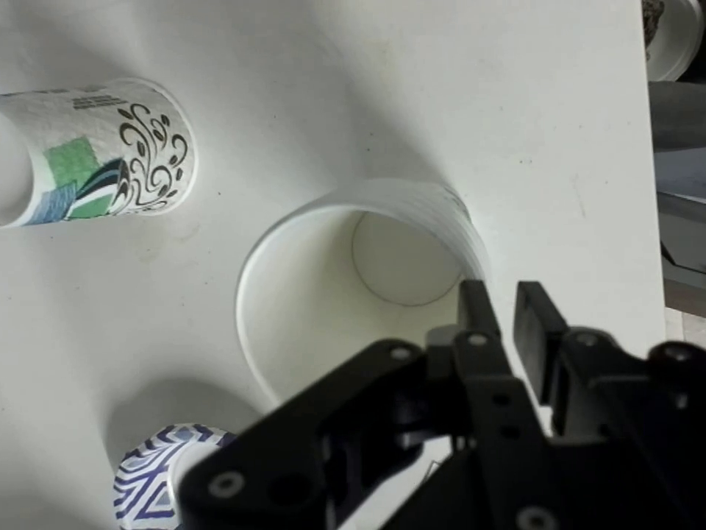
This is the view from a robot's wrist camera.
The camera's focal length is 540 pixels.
Operator: How far into the scene is the inverted cup near (69, 154), counting from the camera? Reply in plain English.
Robot: It's 27.6 centimeters away.
Operator: Say the depth of the spot at pixel (398, 158). Reply in plain English.
Robot: About 32.8 centimeters from the camera.
Operator: From where this photo was taken, how far away is the spot at pixel (641, 380)? Reply in plain English.
Robot: 9.9 centimeters from the camera.
Operator: which is nearer, the spot at pixel (219, 470) or the spot at pixel (590, 374)
Reply in plain English.
Robot: The spot at pixel (219, 470), it seems.
Operator: I'd like the distance from the camera to the spot at pixel (462, 167). Reply in plain English.
Robot: Depth: 31.9 centimeters.
